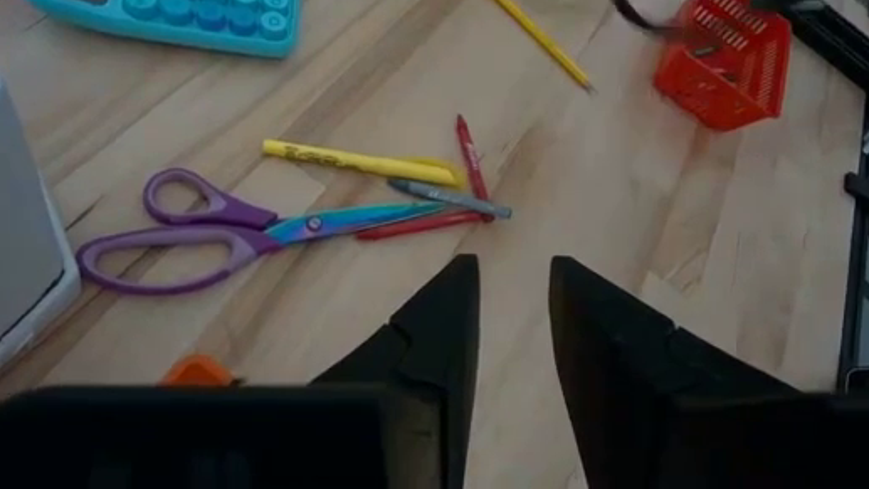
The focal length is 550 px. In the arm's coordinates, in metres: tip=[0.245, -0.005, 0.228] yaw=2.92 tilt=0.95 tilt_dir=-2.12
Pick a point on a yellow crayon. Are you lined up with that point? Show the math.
Yellow crayon: at (360, 162)
Where the gripper would land, going straight down: (317, 426)
Error right in the picture ≈ 0.005 m
Error up in the picture ≈ 0.162 m
Picture right, in the arm's axes = (cos(yaw), sin(yaw)) = (cos(2.92), sin(2.92)) = (-0.976, 0.220)
Picture up, in the arm's axes = (-sin(yaw), cos(yaw)) = (-0.220, -0.976)
Move = error right × picture right + error up × picture up = 0.005 × (-0.976, 0.220) + 0.162 × (-0.220, -0.976) = (-0.041, -0.157) m
New position = tip + move = (0.245, -0.005) + (-0.041, -0.157) = (0.204, -0.162) m
Distance to move = √((-0.041)² + (-0.157)²) = 0.162 m
Lined up (within 0.02 m)? 0.162 ≥ 0.02, so no
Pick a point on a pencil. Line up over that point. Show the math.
Pencil: at (521, 17)
Where the gripper would land, going straight down: (317, 426)
Error right in the picture ≈ 0.130 m
Error up in the picture ≈ 0.344 m
Picture right, in the arm's axes = (cos(yaw), sin(yaw)) = (cos(2.92), sin(2.92)) = (-0.976, 0.220)
Picture up, in the arm's axes = (-sin(yaw), cos(yaw)) = (-0.220, -0.976)
Move = error right × picture right + error up × picture up = 0.130 × (-0.976, 0.220) + 0.344 × (-0.220, -0.976) = (-0.203, -0.307) m
New position = tip + move = (0.245, -0.005) + (-0.203, -0.307) = (0.042, -0.312) m
Distance to move = √((-0.203)² + (-0.307)²) = 0.368 m
Lined up already (within 0.02 m)? 0.368 ≥ 0.02, so no
